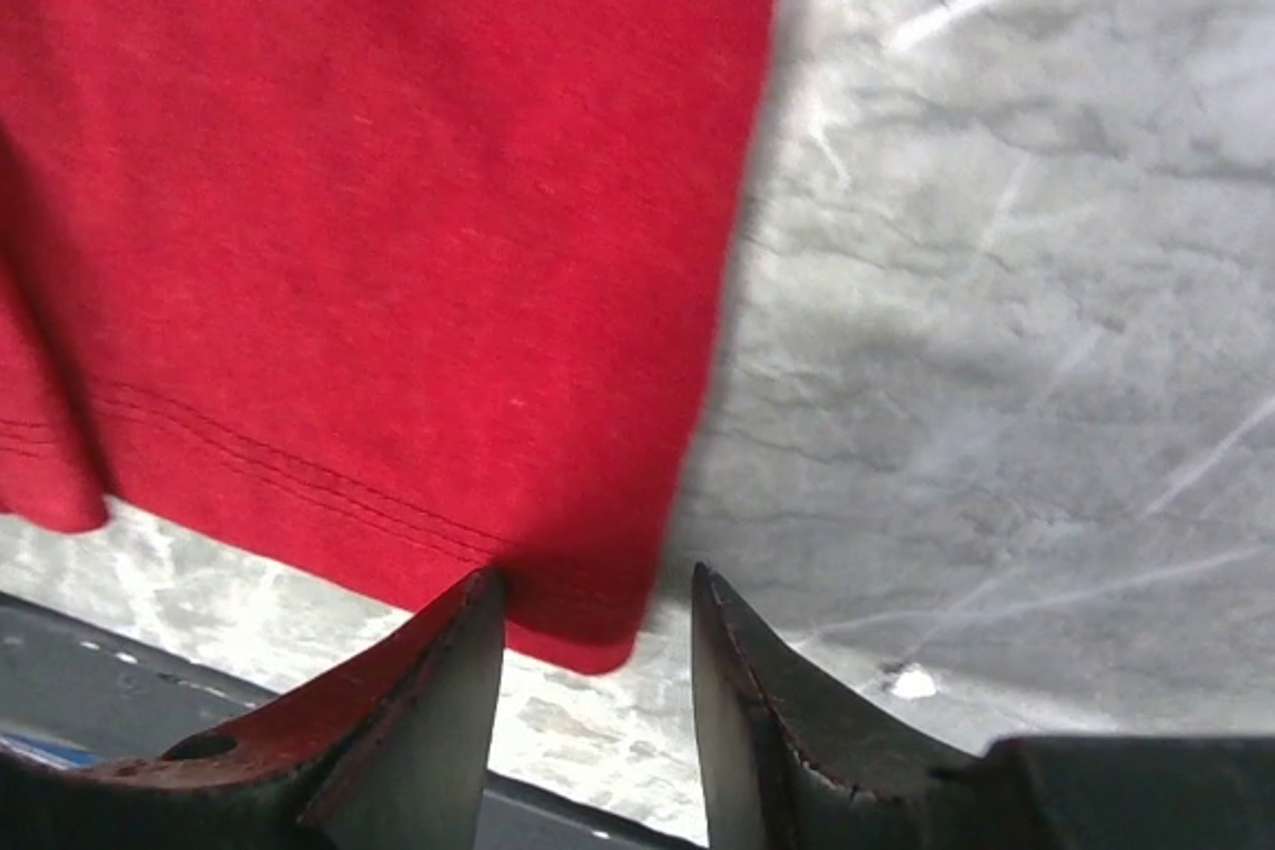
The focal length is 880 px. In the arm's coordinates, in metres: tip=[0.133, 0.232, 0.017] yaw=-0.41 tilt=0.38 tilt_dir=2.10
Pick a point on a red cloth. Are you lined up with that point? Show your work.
Red cloth: pixel (320, 254)
Where the gripper would land: (598, 581)
Offset right in the picture ≈ -0.041 m
Offset up in the picture ≈ 0.054 m
Picture right, in the arm's axes = (cos(yaw), sin(yaw)) = (cos(-0.41), sin(-0.41)) = (0.917, -0.399)
Picture up, in the arm's axes = (-sin(yaw), cos(yaw)) = (0.399, 0.917)
Move = offset right × picture right + offset up × picture up = -0.041 × (0.917, -0.399) + 0.054 × (0.399, 0.917) = (-0.016, 0.066) m
Target = tip + move = (0.133, 0.232) + (-0.016, 0.066) = (0.117, 0.298) m
Distance to move = √((-0.016)² + 0.066²) = 0.068 m
Lined up (within 0.02 m)? 0.068 ≥ 0.02, so no
